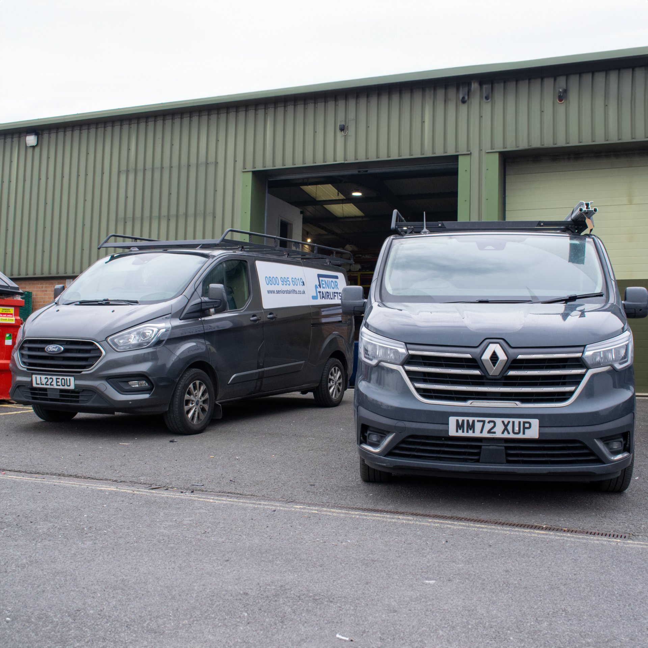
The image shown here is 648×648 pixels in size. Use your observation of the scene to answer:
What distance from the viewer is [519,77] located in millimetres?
12758

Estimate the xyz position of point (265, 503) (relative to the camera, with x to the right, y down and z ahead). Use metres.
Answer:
(-0.38, 1.16, 4.52)

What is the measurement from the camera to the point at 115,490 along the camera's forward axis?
15.5 ft

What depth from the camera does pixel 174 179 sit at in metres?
15.1

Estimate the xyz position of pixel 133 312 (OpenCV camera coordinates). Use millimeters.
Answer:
(-1860, -110, 6836)

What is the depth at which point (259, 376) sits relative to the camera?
8148 mm

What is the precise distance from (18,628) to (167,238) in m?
12.9

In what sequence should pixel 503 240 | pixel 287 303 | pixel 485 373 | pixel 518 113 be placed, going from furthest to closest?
pixel 518 113, pixel 287 303, pixel 503 240, pixel 485 373

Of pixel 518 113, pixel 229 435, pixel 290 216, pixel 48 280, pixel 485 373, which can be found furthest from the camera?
pixel 290 216

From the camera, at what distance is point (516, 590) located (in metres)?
3.07

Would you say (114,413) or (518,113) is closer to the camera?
(114,413)

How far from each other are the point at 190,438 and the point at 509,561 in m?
4.04

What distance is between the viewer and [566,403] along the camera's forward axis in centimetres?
422

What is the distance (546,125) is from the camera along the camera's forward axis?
41.3 ft

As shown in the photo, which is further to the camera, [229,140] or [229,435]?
[229,140]

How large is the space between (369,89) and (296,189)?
469cm

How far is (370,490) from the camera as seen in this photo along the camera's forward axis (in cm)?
493

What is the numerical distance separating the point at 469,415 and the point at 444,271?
5.20 feet

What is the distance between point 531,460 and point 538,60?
1016 cm

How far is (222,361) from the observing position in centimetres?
748

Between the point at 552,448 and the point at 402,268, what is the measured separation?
2.00 metres

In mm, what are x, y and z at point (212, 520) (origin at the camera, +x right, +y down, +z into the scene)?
(-648, 1148, 4082)

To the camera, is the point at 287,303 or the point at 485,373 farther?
the point at 287,303
